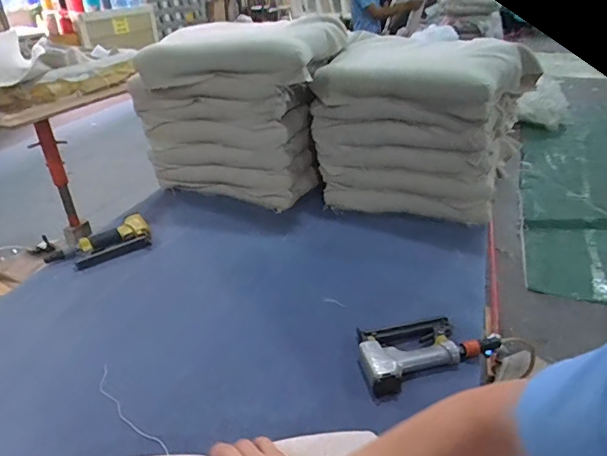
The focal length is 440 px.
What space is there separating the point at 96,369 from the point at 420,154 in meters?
0.877

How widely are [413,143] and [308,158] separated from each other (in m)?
0.297

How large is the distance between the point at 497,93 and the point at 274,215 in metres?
0.657

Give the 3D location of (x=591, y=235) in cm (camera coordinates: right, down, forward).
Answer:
(155.6, 4.3, 239.6)

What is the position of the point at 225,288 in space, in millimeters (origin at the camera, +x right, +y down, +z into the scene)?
(-178, 139, 1013)

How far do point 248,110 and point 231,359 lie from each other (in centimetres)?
62.7

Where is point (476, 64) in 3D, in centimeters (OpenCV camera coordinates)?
(39.2, -37.0, 100.3)

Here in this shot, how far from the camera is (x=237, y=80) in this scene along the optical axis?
1085 millimetres

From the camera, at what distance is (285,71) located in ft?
3.632

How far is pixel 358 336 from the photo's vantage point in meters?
0.831

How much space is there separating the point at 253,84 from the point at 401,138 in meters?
0.394

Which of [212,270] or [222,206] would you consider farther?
[222,206]

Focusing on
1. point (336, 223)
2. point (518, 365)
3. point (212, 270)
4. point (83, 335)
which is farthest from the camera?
point (518, 365)

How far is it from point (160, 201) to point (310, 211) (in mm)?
450

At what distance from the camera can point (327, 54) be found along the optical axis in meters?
1.212

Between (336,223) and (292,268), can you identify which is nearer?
(292,268)

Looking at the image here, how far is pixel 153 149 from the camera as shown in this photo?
131.4cm

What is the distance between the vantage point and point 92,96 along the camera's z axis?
1.534m

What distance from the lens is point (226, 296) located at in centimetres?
100.1

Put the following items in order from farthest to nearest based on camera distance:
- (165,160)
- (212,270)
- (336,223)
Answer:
(165,160) → (336,223) → (212,270)

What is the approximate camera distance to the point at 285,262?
1.077m

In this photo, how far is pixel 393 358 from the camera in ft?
2.495

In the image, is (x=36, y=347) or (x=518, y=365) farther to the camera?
(x=518, y=365)
